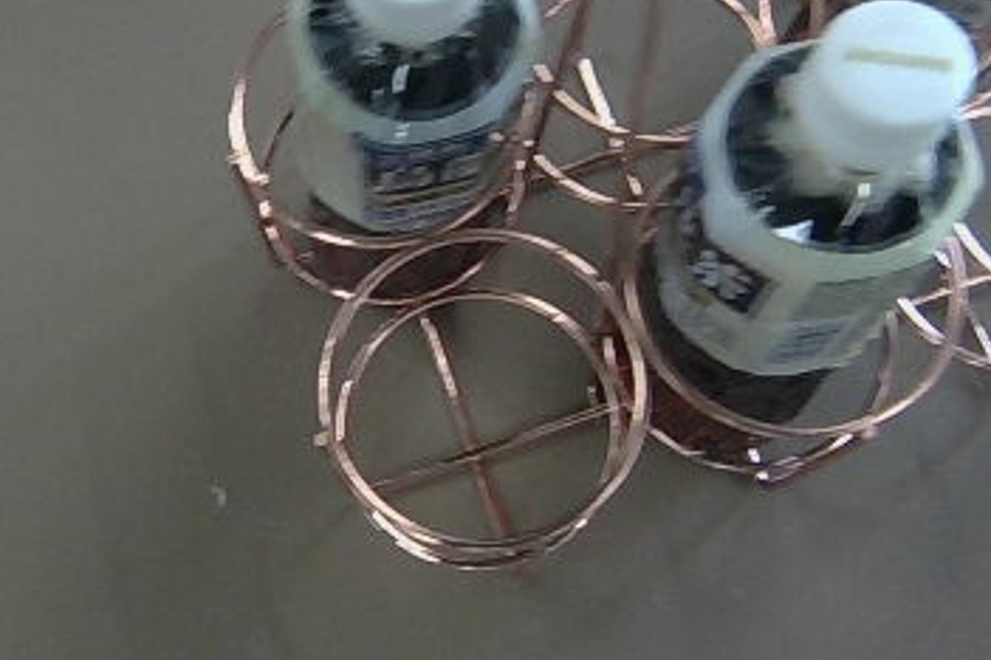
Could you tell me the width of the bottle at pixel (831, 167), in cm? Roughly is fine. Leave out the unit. 6
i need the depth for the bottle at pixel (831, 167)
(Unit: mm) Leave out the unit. 280
